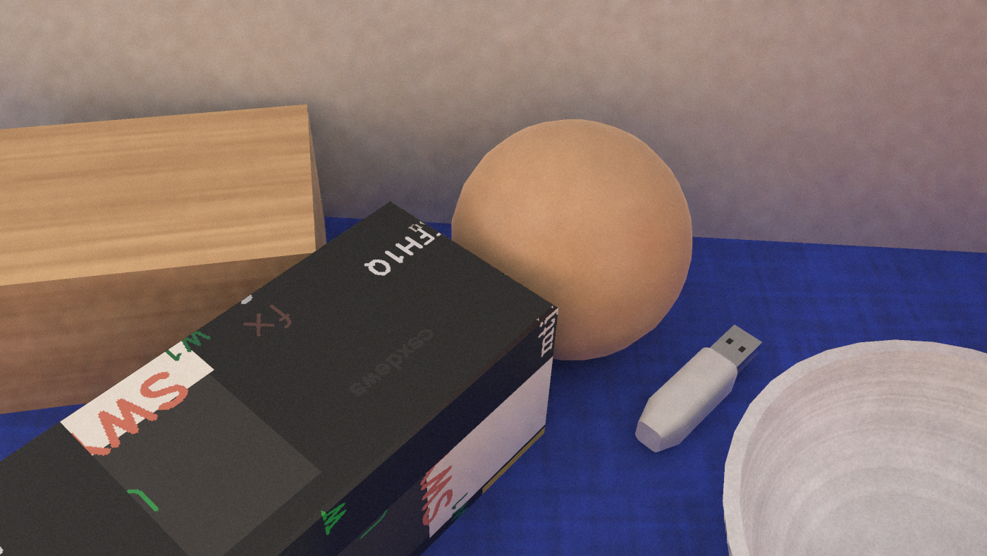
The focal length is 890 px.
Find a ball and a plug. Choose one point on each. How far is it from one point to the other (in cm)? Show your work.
Ball: pixel (581, 229), depth ≈ 18.2 cm
Plug: pixel (695, 390), depth ≈ 20.2 cm
Gap across the image ≈ 4.5 cm
Depth gap = 20.2 - 18.2 = 2.0 cm
Straight-line distance = √(gap across the image² + depth gap²) = √(4.5² + 2.0²) = 4.9 cm
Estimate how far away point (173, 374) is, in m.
0.16
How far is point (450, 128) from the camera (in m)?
0.23
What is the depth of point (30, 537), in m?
0.14
